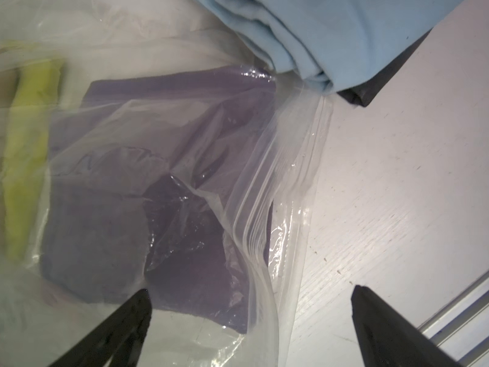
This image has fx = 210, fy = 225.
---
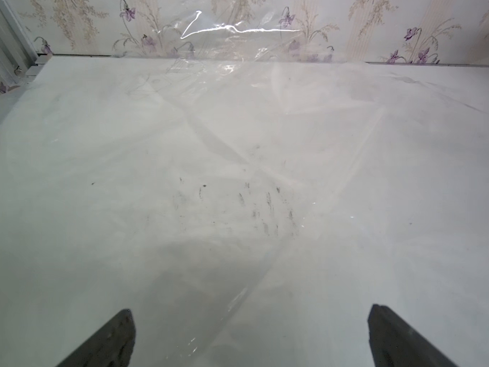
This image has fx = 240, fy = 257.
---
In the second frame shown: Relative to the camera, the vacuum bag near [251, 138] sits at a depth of 27 cm.
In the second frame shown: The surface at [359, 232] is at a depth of 20 cm.
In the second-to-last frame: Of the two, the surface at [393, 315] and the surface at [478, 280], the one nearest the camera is the surface at [393, 315].
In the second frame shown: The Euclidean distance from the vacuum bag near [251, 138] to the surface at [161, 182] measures 10 cm.
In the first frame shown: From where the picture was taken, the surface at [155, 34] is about 27 cm away.
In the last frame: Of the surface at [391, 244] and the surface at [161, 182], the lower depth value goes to the surface at [391, 244].
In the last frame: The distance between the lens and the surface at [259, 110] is 30 cm.
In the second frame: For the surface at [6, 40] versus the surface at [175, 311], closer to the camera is the surface at [175, 311].
